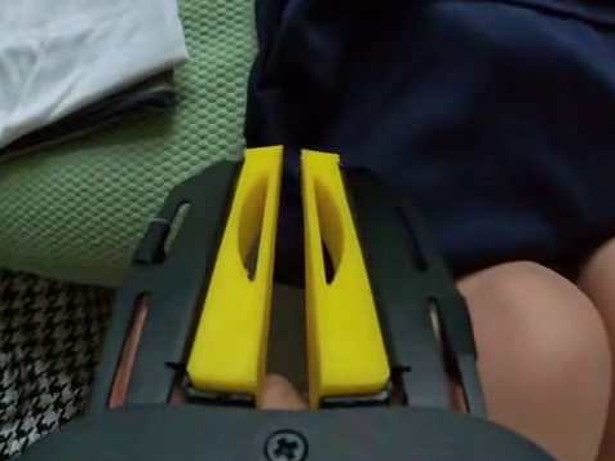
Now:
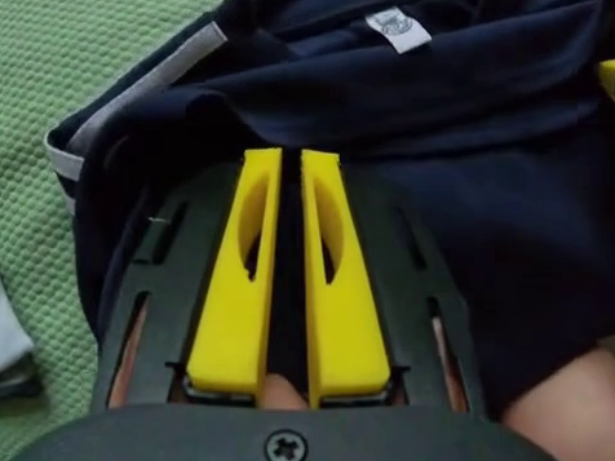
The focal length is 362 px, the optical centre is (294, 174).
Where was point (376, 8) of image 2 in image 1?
out of view
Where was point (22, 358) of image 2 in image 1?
[174, 66]
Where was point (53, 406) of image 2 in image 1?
[174, 131]
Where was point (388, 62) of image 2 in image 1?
out of view
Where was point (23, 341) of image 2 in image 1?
[183, 51]
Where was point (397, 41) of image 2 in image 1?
out of view
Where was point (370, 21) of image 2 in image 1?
out of view
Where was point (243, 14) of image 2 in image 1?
out of view
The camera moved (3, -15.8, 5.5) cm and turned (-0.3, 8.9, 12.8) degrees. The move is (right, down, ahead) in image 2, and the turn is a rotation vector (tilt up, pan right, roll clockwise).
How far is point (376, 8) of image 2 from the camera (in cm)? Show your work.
In image 1: out of view, so can't triangulate
Estimated depth ≈ 20.6 cm
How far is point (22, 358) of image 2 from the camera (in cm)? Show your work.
In image 1: (174, 66)
Lens distortion: too large to triangulate
Estimated depth ≈ 16.4 cm
